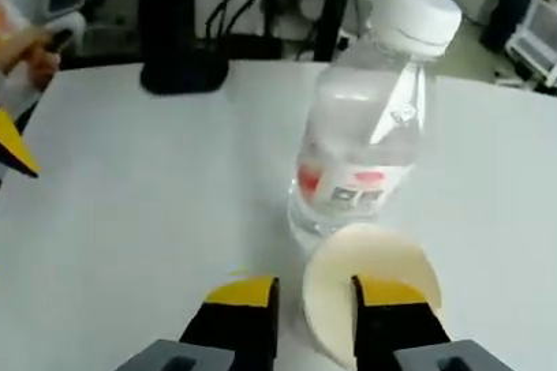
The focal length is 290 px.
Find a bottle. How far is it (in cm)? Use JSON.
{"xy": [366, 120], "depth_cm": 11.0}
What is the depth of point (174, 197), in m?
0.207
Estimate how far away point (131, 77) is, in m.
0.286
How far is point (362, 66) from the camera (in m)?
0.110
